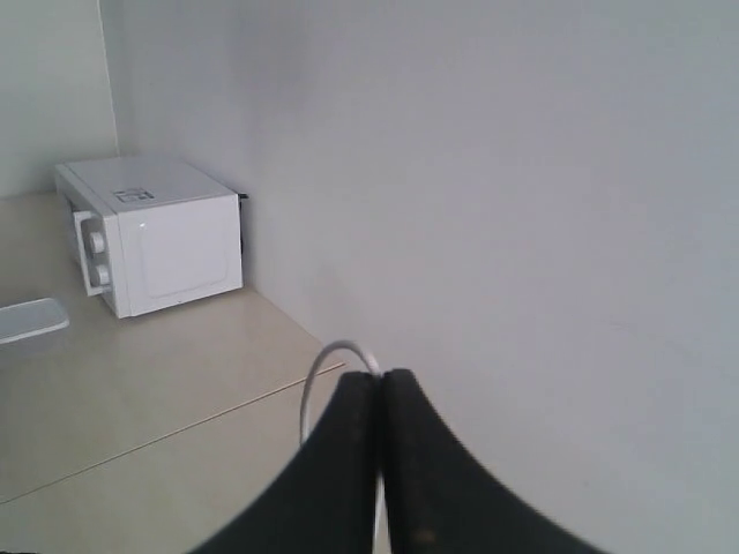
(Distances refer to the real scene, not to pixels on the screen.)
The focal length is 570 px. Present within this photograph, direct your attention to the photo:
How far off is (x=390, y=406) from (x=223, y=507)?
831 millimetres

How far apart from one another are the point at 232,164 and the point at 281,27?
0.40 meters

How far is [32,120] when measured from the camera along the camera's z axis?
180.0cm

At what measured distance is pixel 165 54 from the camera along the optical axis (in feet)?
4.85

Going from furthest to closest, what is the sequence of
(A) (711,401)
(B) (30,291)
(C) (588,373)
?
(B) (30,291)
(C) (588,373)
(A) (711,401)

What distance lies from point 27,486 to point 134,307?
1.550 feet

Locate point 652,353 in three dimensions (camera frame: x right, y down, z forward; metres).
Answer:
(0.305, 0.106, 0.614)

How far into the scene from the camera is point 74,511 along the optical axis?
2.642ft

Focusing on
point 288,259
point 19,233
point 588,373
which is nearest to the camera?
point 588,373

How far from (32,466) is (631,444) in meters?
0.85

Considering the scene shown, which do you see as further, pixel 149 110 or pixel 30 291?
pixel 149 110

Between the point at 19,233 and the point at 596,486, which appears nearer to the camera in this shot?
the point at 596,486

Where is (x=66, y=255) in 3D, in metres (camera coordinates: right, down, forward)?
(-0.802, 0.003, 1.529)

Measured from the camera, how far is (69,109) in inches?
72.68

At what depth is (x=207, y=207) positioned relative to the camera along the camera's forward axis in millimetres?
1272

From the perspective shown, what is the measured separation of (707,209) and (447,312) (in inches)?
15.85

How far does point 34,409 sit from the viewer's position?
99.0cm

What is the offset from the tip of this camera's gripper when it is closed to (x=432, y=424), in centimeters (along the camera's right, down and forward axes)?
(0.9, -0.6, -2.8)

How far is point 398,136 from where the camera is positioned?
845mm

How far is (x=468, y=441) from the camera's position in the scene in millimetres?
900

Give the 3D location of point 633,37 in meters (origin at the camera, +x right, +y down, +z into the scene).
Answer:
(0.252, -0.206, 0.545)

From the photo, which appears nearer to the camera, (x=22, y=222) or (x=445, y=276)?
(x=445, y=276)

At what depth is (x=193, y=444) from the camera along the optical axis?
934 mm

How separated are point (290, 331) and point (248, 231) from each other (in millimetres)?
272

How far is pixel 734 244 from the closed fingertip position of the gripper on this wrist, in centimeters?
52.3

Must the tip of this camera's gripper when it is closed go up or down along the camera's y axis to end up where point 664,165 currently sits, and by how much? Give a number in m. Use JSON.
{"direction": "up", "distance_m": 0.119}

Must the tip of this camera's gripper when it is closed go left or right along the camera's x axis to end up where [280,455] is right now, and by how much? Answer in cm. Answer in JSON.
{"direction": "left", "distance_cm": 14.4}
